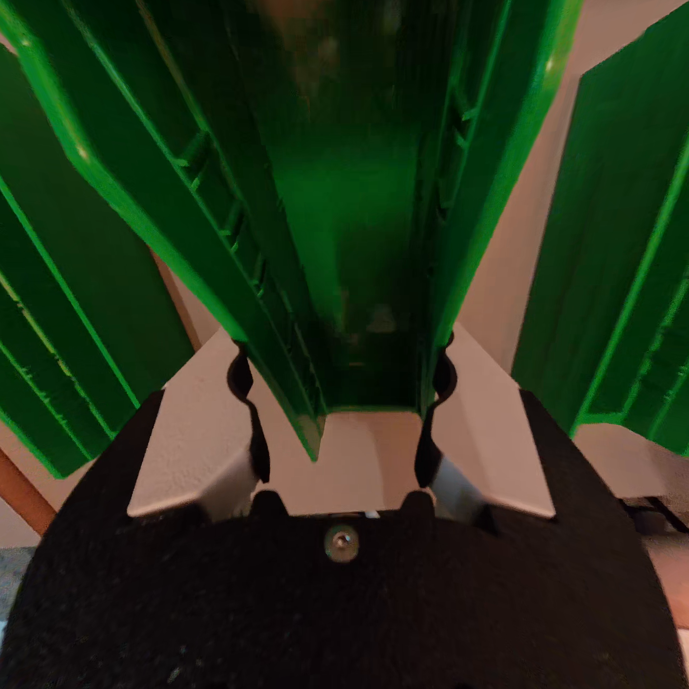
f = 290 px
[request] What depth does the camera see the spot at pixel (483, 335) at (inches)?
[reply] 11.6in
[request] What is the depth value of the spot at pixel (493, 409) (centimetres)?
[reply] 8.2cm
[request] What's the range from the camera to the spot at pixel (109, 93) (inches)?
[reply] 2.5in
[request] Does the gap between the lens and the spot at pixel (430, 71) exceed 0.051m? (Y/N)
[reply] Y
